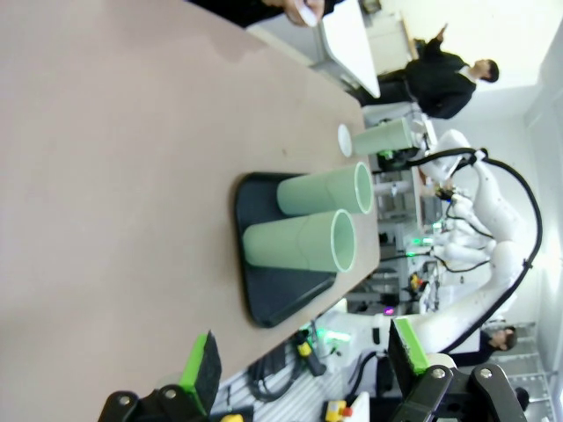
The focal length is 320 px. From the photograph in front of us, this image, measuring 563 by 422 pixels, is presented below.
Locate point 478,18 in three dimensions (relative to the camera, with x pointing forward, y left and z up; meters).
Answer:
(3.078, -2.756, 2.719)

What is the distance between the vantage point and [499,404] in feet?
0.219

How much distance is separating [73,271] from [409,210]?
260.2 cm

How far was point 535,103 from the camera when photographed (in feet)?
11.120

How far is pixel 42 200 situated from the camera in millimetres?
257

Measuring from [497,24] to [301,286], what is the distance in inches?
183.52

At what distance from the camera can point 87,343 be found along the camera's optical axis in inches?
10.99

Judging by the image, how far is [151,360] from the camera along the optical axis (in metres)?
0.356

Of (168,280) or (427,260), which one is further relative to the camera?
(427,260)

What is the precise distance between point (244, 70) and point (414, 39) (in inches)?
168.37

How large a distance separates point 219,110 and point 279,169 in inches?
7.26

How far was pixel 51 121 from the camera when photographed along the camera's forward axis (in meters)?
0.268

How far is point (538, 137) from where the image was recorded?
11.490ft

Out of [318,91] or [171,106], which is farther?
[318,91]

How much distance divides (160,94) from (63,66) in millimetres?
167

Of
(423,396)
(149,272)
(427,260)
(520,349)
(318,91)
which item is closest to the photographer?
(423,396)

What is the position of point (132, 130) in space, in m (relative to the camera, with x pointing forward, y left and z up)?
(0.377, 0.187, 0.113)

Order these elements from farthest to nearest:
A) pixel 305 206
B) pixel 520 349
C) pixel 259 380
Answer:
1. pixel 520 349
2. pixel 259 380
3. pixel 305 206

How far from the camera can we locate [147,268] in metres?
0.376

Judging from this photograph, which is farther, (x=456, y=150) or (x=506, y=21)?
(x=506, y=21)

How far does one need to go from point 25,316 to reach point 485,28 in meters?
4.982

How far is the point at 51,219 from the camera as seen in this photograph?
26.4 cm

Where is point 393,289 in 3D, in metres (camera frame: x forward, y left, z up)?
(2.486, -0.980, -0.601)
